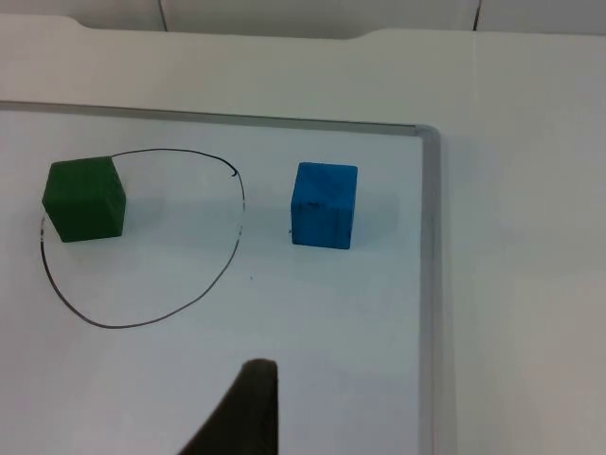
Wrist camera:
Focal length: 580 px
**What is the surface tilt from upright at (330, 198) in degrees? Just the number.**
87

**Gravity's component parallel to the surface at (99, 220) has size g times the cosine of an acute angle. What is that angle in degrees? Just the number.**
1

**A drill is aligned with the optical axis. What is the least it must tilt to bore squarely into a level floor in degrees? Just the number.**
43

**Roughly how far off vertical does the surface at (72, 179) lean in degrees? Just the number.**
88

